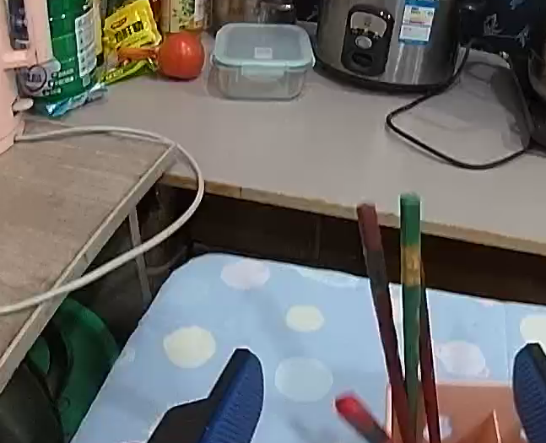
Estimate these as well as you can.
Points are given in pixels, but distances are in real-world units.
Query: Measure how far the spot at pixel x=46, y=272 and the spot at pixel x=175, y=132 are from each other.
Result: 30.8 centimeters.
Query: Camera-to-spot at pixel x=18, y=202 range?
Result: 49.2 centimeters.
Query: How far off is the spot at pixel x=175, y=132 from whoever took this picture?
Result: 67.0 centimeters.
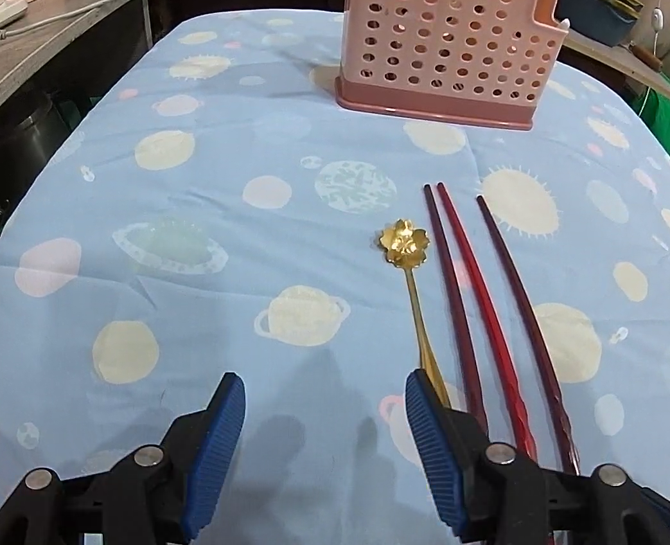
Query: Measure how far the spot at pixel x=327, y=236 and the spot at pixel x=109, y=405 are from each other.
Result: 14.5 centimeters.
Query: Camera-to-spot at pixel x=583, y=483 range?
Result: 6.8 centimeters.
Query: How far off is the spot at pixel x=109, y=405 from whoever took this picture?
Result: 15.1 centimeters.
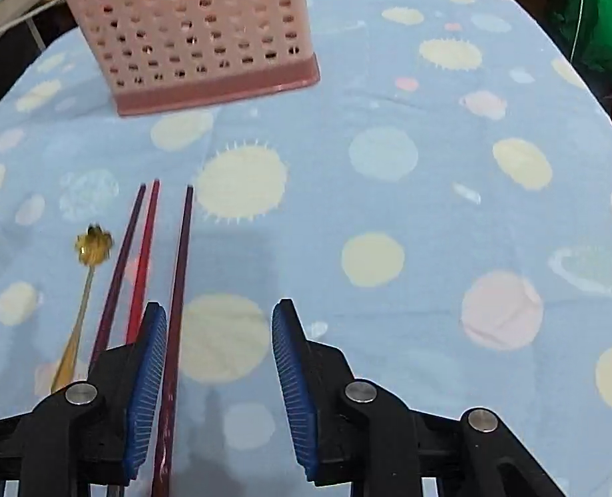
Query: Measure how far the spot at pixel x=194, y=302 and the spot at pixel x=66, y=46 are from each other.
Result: 48.0 centimeters.
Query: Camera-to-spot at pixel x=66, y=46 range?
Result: 46.2 centimeters.
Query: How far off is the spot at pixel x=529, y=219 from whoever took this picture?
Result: 23.3 centimeters.
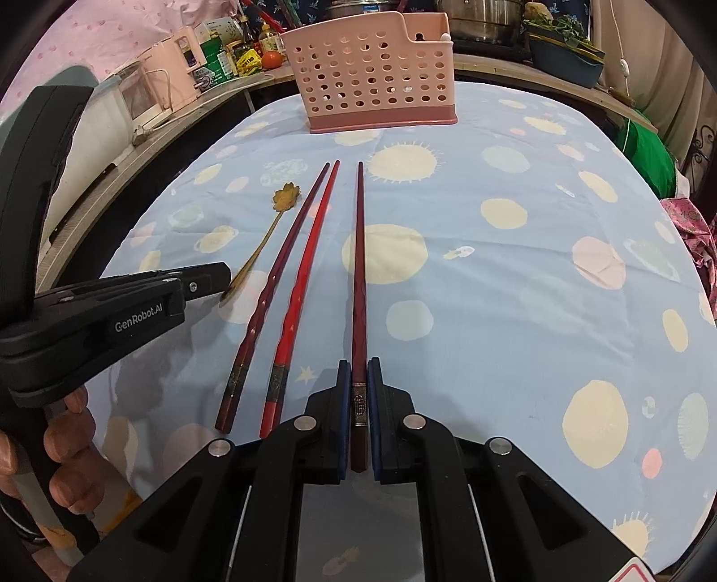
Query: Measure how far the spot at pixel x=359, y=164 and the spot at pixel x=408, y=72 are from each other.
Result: 13.2 centimeters.
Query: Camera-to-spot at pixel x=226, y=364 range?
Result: 14.7 centimeters.
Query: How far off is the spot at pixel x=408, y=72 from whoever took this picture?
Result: 22.0 centimeters.
